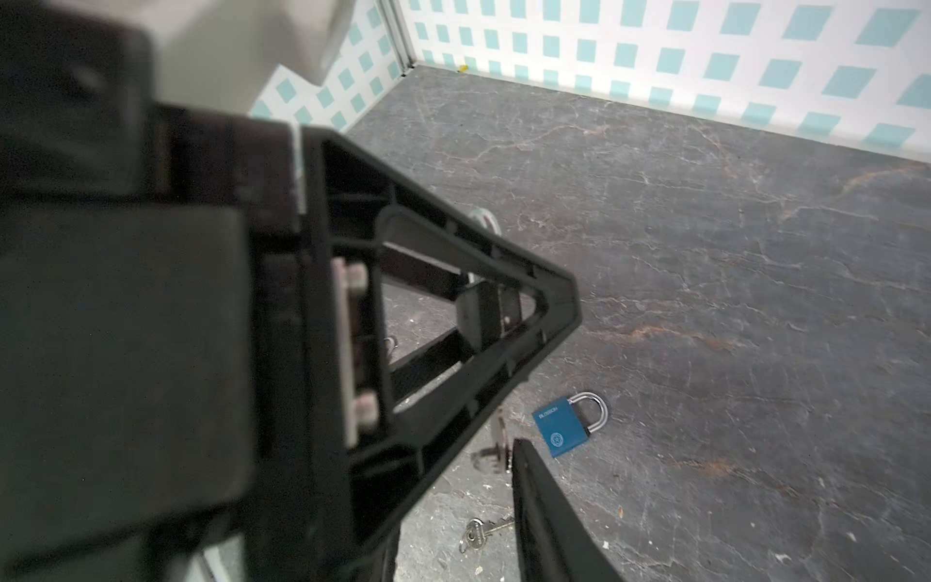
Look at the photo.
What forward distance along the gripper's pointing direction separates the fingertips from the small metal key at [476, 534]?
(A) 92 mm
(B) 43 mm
A
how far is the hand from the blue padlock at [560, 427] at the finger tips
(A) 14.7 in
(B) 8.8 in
B
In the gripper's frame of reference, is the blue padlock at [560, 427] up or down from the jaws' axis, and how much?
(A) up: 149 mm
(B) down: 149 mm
B
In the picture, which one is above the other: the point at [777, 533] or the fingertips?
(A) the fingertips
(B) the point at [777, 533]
A
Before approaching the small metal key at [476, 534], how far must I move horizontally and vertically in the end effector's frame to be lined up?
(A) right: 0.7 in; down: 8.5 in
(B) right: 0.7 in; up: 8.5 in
A
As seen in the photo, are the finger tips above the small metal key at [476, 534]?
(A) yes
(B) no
A
